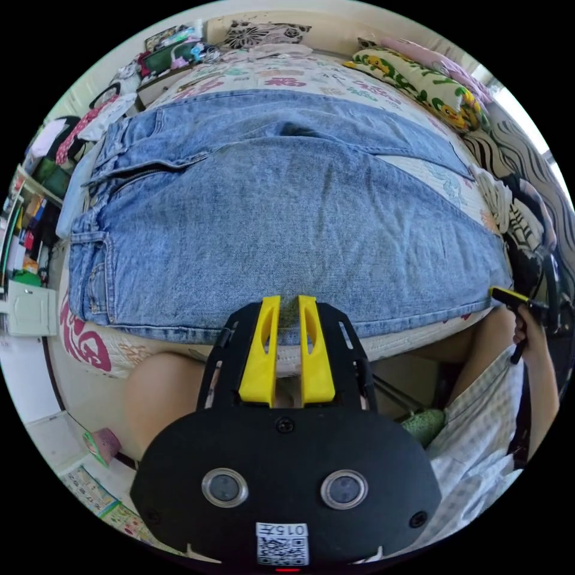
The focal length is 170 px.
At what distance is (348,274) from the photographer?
0.17 m

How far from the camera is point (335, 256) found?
0.17 m

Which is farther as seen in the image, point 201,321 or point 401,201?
point 401,201

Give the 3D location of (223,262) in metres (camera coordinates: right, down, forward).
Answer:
(-0.066, -0.030, 0.156)

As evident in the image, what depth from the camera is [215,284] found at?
0.15 meters

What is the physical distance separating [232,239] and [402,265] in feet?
0.64

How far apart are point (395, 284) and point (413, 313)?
4.4 centimetres

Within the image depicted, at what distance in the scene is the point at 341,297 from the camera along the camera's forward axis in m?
0.16

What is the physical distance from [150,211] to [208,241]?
9.0 cm

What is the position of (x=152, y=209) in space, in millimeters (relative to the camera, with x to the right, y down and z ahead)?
(-160, -96, 140)

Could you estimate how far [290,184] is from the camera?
16.3 cm

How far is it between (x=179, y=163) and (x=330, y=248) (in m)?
0.22

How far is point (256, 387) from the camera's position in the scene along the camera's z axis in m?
0.06

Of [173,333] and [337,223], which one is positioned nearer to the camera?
[173,333]

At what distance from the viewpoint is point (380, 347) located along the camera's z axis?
0.18 m

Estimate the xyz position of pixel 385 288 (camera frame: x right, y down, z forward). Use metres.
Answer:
(0.105, -0.005, 0.168)

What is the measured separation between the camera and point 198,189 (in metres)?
0.15

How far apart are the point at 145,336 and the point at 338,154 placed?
30.4 cm

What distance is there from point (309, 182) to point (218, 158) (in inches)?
4.26

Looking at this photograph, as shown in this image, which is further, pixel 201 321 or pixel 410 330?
pixel 410 330

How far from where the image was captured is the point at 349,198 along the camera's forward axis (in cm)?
17.3
